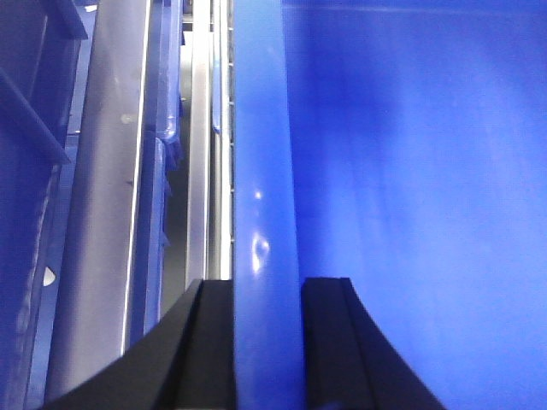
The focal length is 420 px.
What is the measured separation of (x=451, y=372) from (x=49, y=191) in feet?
0.85

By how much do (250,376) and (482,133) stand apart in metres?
0.28

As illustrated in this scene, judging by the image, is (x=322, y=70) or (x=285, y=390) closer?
(x=285, y=390)

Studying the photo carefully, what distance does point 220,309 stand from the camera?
97mm

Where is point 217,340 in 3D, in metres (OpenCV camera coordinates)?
(-0.010, 0.032, 0.088)

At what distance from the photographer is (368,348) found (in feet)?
0.27

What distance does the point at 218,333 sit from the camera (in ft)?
0.29

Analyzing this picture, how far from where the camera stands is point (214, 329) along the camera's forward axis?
0.299ft

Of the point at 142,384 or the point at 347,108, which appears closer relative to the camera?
the point at 142,384

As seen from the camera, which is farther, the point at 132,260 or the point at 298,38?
the point at 298,38

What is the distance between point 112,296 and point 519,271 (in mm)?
245

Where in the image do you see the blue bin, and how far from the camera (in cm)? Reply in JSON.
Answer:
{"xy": [266, 154], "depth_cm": 9.4}

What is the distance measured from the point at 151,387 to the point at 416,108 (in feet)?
0.92

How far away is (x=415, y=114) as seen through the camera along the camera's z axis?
302 mm

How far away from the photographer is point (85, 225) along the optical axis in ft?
0.81

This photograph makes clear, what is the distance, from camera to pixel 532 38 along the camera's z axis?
1.102 feet

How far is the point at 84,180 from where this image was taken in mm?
259

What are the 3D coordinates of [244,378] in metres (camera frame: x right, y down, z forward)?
(-0.004, 0.035, 0.078)
